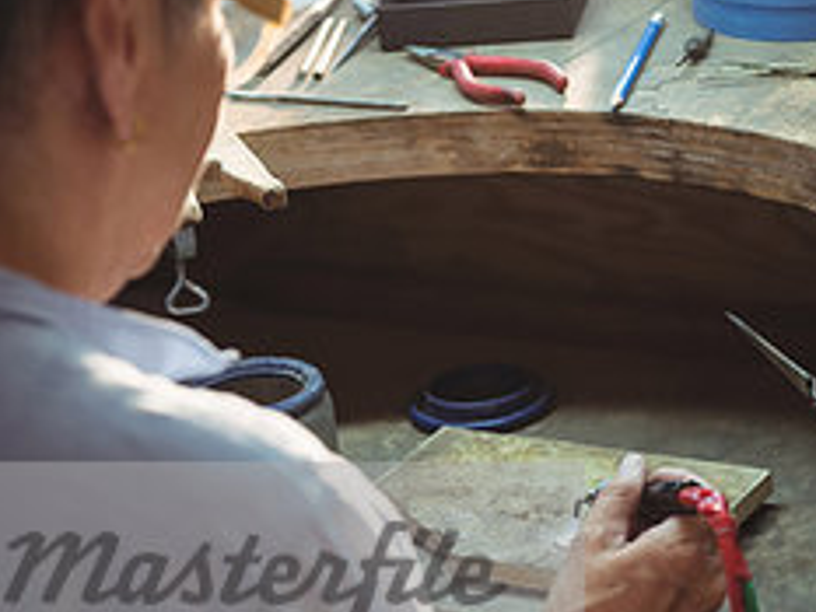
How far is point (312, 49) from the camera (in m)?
2.289
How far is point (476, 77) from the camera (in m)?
2.124
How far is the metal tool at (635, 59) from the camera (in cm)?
209.6
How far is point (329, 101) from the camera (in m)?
2.173
